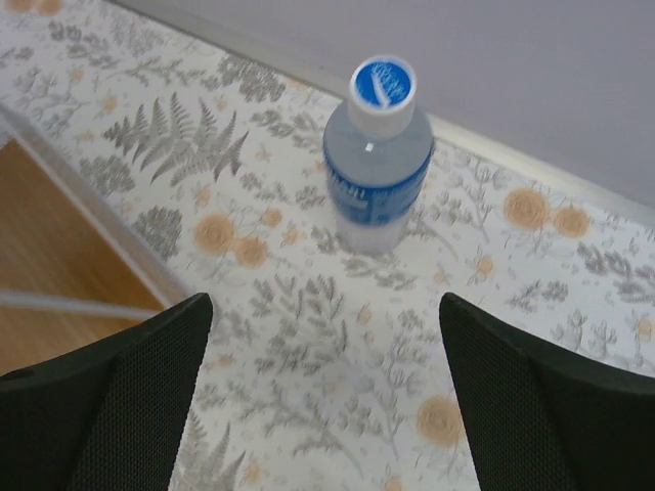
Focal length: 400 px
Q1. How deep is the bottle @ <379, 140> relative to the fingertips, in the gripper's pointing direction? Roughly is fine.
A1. around 8 cm

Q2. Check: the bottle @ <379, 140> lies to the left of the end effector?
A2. no

